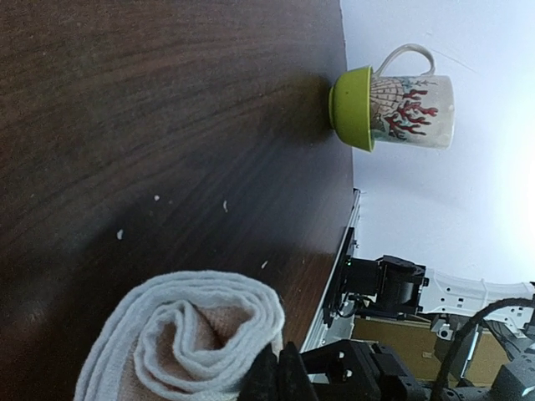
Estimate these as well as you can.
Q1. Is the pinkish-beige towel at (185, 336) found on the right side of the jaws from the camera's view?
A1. No.

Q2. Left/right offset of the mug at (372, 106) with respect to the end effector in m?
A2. right 0.107

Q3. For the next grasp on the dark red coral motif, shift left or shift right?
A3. right

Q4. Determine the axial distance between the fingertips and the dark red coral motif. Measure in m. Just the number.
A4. 0.234

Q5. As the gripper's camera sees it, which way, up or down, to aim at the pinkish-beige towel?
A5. up

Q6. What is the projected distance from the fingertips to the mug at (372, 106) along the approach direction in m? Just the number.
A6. 0.250

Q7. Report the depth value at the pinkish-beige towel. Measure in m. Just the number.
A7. 0.085

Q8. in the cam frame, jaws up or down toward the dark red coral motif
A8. up

